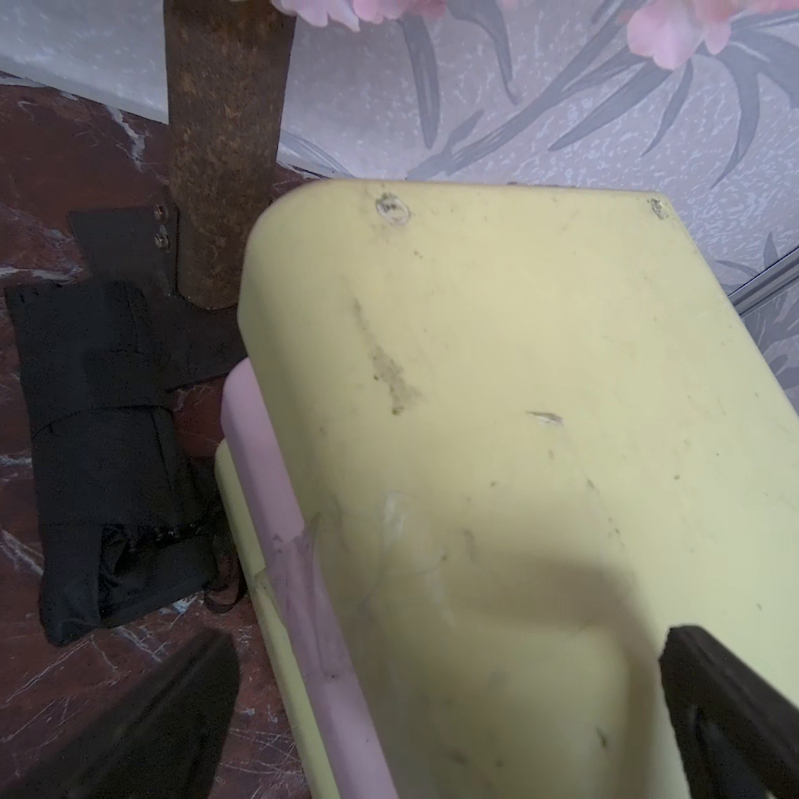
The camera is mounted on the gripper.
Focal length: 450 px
**Q: Based on the wrist camera image, which vertical direction must the end effector shift to point directly at the brown post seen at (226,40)? Use a full sentence.**
Seen from the hand camera, aiming at the brown post calls for a shift up.

**My fingers vs the brown post: how far apart, left to right (centimetres)? No need to be exact. Use a full sentence.**
The horizontal offset in the image from the tool tip to the brown post is 9 cm left.

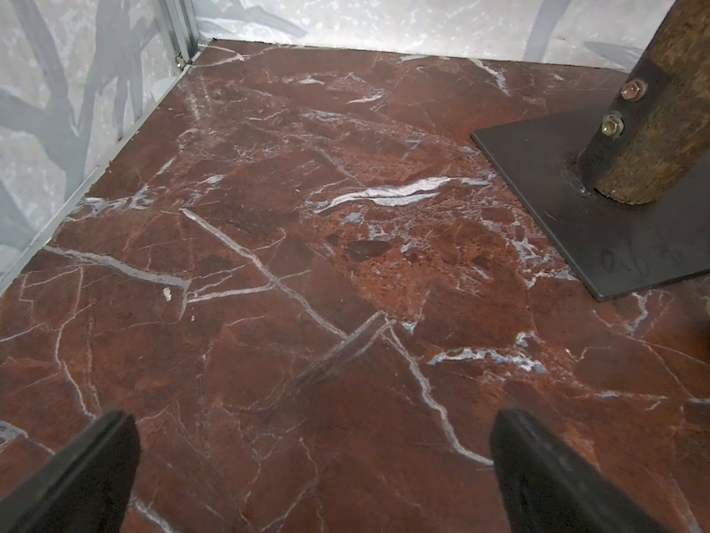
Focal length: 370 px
**My fingers vs the dark base plate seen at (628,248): how far apart, left to right (centimetres)? No need to be exact. Use a full sentence.**
The horizontal offset in the image from the tool tip to the dark base plate is 18 cm right.

